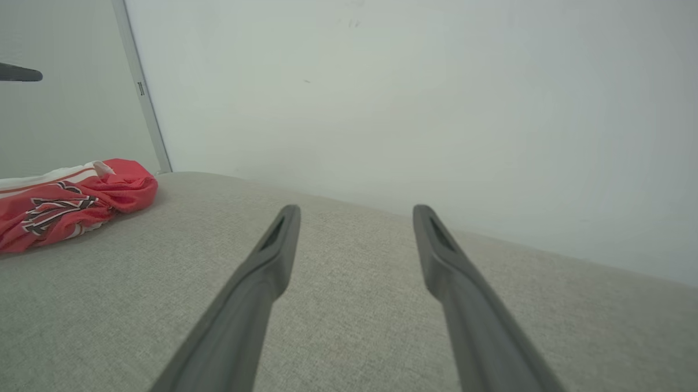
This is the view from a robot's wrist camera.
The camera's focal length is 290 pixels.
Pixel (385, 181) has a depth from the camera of 55 centimetres.
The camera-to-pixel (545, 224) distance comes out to 43 centimetres.
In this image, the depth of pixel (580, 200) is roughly 40 centimetres.
